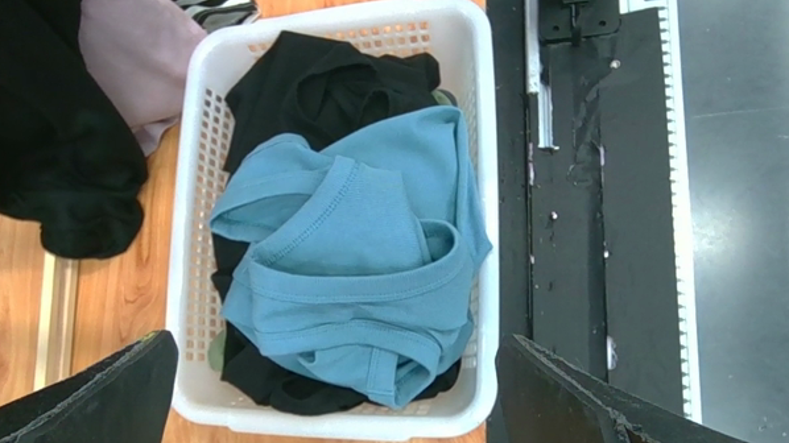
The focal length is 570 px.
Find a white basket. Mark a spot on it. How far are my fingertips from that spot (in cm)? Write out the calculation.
Where the fingertips would meet: pixel (336, 350), depth ≈ 14.9 cm
White basket: pixel (403, 27), depth ≈ 47.7 cm
Forward = object depth − fingertip depth = 47.7 − 14.9 = 32.8 cm
Right of the fingertips ≈ 5.4 cm
Down from the fingertips ≈ -23.1 cm
Straight-line distance = √(forward² + right² + down²) = √(32.8² + 5.4² + (-23.1)²) = 40.5 cm
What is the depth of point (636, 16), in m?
0.516
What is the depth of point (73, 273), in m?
0.624
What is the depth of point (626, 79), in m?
0.510
